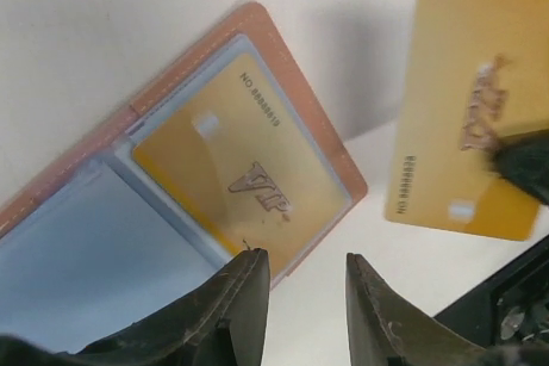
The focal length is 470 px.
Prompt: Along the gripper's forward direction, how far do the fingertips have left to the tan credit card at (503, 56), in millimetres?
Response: 38

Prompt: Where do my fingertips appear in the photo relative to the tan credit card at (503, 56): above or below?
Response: below

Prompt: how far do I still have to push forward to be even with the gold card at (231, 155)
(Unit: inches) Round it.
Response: 2

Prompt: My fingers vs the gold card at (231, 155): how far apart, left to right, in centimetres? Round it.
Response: left: 3

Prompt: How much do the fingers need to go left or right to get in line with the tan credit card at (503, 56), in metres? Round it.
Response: right: 0.06

